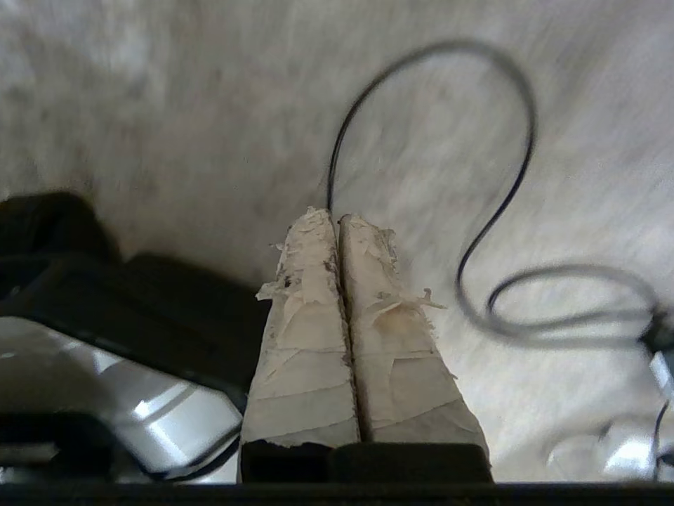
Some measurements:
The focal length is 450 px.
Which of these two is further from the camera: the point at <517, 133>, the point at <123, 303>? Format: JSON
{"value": "point at <517, 133>"}
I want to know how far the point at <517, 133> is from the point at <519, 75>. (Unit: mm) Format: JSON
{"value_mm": 57}
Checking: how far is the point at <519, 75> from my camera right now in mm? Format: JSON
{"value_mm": 440}
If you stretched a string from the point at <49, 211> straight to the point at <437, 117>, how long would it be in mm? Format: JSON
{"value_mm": 404}
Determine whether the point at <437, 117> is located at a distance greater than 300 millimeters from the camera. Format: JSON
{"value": true}
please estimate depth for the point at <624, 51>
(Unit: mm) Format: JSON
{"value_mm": 432}
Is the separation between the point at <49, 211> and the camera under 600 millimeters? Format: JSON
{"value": true}
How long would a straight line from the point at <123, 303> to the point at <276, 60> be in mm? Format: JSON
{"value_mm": 267}
